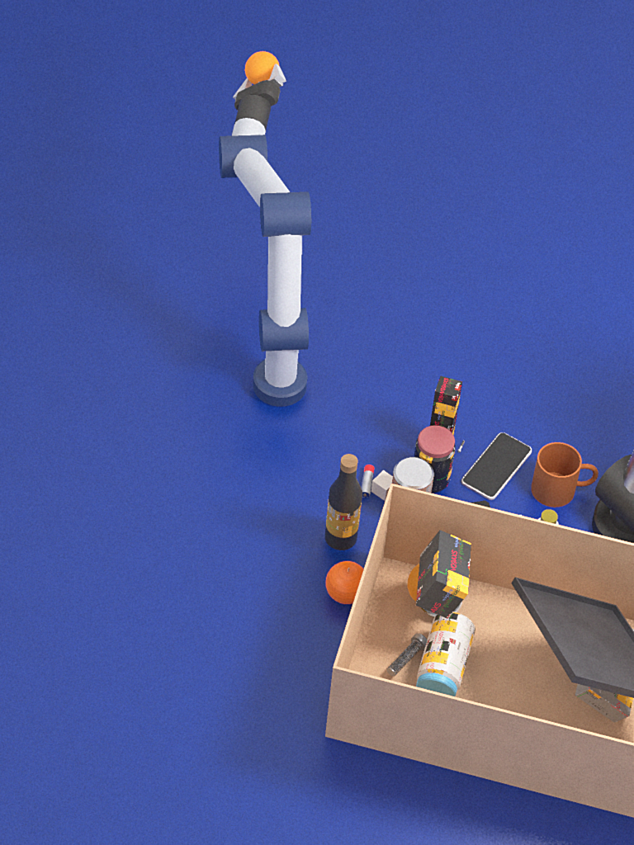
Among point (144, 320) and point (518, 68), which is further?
point (518, 68)

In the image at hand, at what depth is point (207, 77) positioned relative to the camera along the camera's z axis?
16.466 feet

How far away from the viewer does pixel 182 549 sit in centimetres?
424.1

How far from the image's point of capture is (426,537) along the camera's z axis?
4.171 m

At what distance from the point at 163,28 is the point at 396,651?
1.679 m

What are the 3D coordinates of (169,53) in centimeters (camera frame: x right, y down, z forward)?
(-32.1, -80.5, 506.1)

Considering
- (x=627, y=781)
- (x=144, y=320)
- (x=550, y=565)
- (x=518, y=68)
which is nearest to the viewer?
(x=627, y=781)

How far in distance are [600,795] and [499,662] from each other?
1.071 feet

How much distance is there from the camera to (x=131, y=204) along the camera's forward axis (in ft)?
15.658

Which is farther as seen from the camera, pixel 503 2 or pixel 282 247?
pixel 503 2

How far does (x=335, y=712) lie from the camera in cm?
394.3

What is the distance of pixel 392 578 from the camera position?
13.856 ft

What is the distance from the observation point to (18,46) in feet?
16.558

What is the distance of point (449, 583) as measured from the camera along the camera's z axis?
3991 millimetres

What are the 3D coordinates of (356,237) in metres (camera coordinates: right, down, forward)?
(0.080, -0.379, 4.750)

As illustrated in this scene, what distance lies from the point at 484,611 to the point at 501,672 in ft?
0.435

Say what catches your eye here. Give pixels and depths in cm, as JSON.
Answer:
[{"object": "battery", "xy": [367, 480], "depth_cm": 433.9}, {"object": "tray", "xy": [583, 636], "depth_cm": 395.0}]

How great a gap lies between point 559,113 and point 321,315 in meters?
0.793
